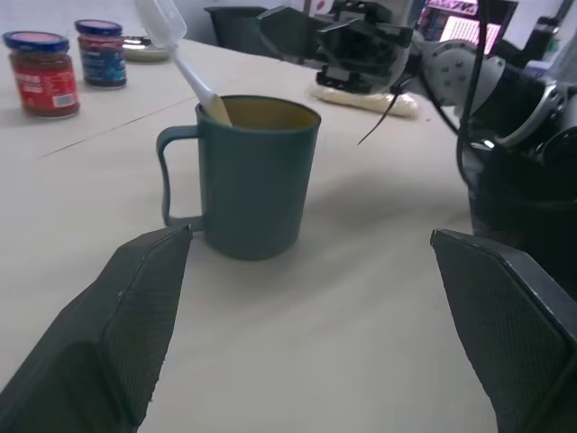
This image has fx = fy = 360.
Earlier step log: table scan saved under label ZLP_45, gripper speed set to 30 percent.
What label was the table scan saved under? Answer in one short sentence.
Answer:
The table scan was saved under the label ZLP_45.
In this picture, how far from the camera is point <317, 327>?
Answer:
215 mm
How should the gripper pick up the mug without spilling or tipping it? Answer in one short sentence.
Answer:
Grip it gently by the handle or around its sides and keep it upright.
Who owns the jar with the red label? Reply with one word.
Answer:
Unknown
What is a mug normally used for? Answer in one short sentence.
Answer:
It is normally used for holding drinks such as coffee or tea.
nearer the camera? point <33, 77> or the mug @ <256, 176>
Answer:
the mug @ <256, 176>
